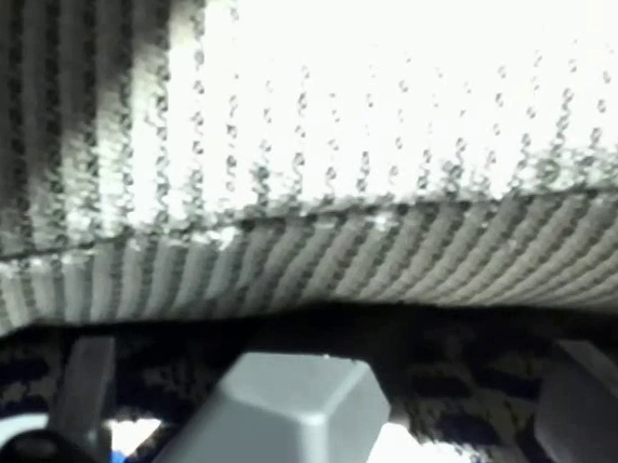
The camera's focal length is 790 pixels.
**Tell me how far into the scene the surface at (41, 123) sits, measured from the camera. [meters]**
0.151 m

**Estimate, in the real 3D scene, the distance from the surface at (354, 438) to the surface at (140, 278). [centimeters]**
6.3 cm

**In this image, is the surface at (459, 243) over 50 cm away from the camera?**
No

